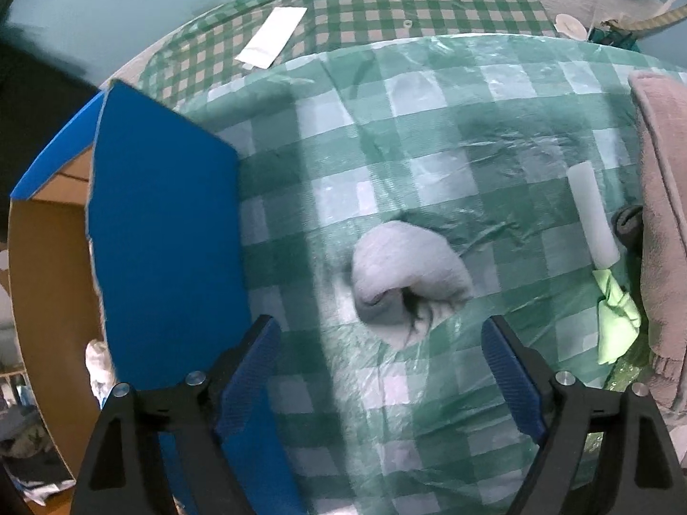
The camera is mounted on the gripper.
Question: Which direction, left or right in the image, do you nudge the white packet at [274, 36] to move it nearer the rolled pale grey sock at [410, 282]?
Answer: right

Question: For a loop over y counting down from height-1 in top-left-origin pixel coordinates, which is reached first, the white packet at [274, 36] or the rolled pale grey sock at [410, 282]?
Answer: the rolled pale grey sock

Question: Which vertical line of a 3x3 composition grid lies farther from the white foam roll: left or right?
Answer: left

Question: To move the view from the white foam roll over to the white packet at [274, 36], should the camera pan right or left?
Answer: left

Question: Should a planner that only sees the right half of the picture be able to grasp the blue cardboard box at [162, 251]?
Answer: no

